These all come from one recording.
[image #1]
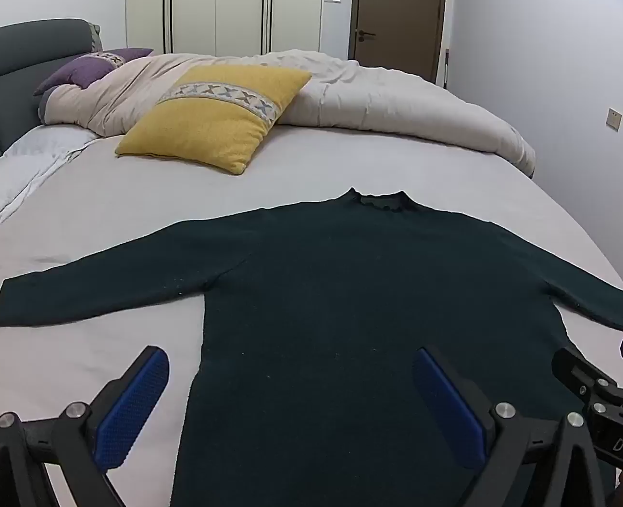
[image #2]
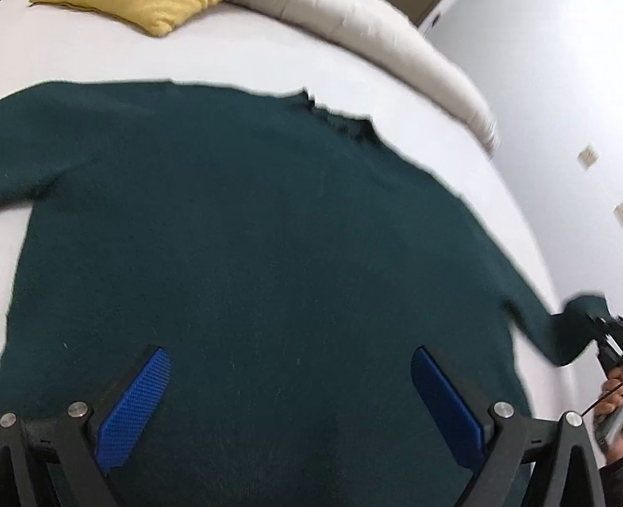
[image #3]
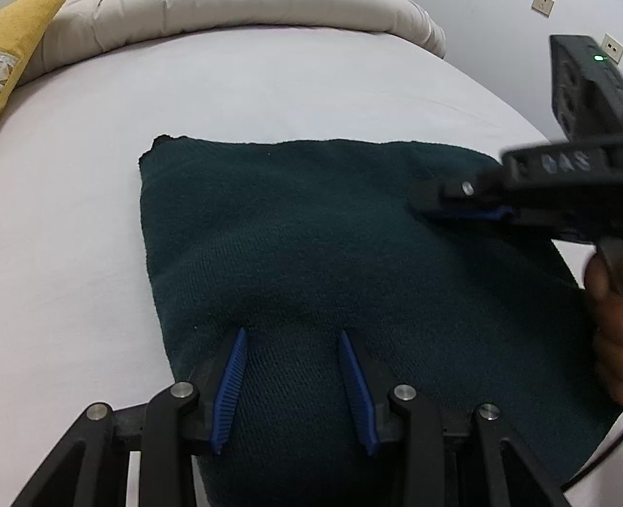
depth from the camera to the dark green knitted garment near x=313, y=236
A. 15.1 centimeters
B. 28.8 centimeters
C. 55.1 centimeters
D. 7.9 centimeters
A.
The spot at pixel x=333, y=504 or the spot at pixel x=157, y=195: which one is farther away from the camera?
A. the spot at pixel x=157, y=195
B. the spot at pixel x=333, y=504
A.
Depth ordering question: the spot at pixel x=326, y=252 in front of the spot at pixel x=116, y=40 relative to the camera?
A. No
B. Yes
B.
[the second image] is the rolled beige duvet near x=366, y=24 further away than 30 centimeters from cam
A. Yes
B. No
A.
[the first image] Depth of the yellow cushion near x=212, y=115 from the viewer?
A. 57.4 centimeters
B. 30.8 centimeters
A.
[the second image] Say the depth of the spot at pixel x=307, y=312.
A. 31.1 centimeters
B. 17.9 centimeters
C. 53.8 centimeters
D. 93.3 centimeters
B.
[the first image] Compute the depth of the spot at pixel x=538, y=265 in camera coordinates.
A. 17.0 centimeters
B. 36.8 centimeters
B.
